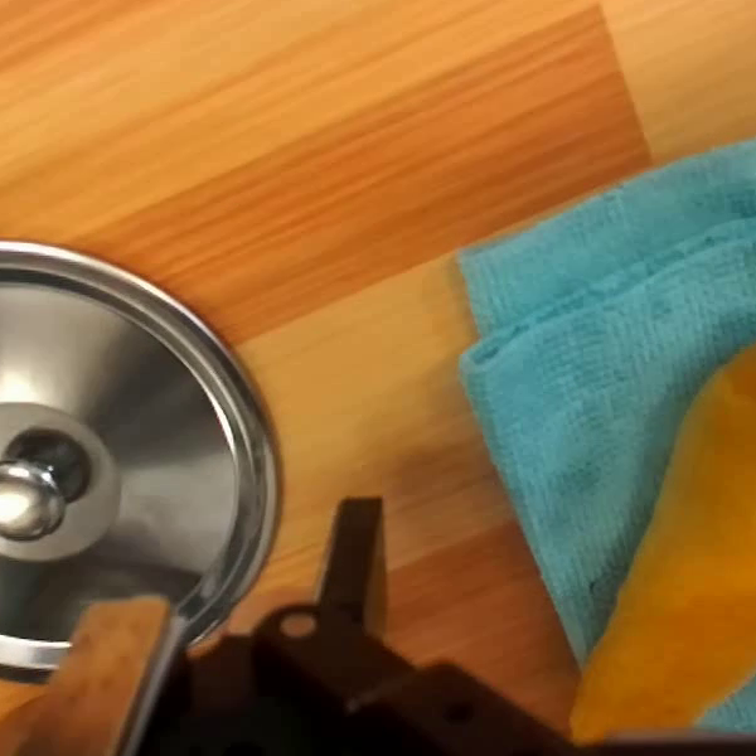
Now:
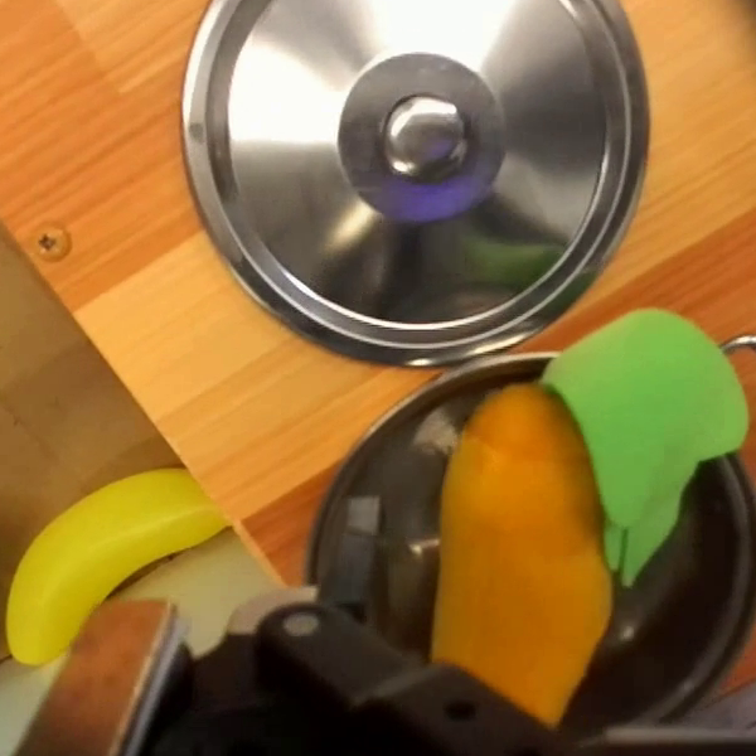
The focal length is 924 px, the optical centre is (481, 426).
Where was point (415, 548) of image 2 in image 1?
out of view
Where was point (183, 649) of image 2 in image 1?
on the gripper
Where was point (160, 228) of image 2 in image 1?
out of view
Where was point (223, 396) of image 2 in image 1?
out of view
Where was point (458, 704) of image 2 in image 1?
on the gripper
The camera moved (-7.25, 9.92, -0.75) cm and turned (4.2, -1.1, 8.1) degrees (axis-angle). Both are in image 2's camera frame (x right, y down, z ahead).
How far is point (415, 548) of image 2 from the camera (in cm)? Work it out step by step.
Same point in image 1: out of view, so can't triangulate
Depth by eye ≈ 21.3 cm
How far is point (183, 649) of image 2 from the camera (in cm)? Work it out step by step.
Same point in image 1: it moves with the camera, so can't triangulate
Depth by eye ≈ 10.9 cm
